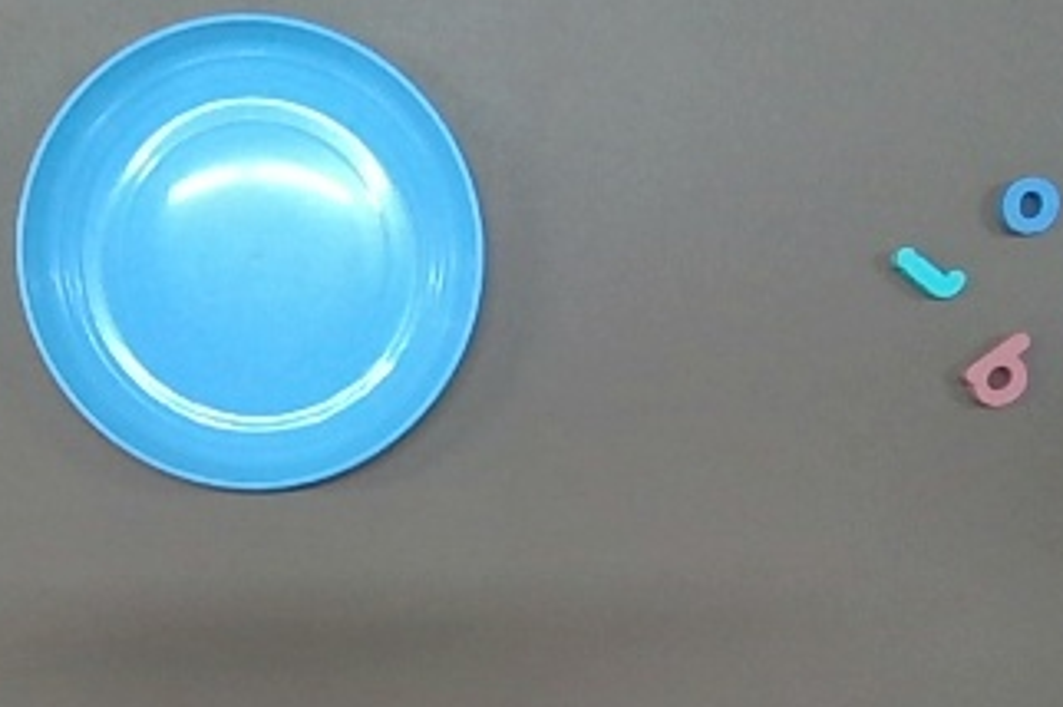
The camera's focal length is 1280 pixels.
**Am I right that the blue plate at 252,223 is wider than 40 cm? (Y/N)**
N

